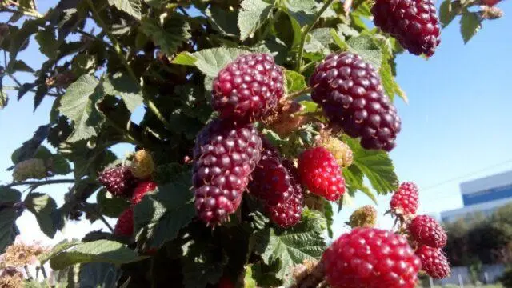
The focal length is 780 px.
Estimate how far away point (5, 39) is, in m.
0.516
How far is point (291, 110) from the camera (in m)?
0.334
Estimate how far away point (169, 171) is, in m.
0.405
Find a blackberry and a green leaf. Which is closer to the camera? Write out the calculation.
Blackberry: pixel (223, 167), depth ≈ 29.5 cm
Green leaf: pixel (94, 254), depth ≈ 36.9 cm
Comparison: 29.5 < 36.9
Closer: blackberry
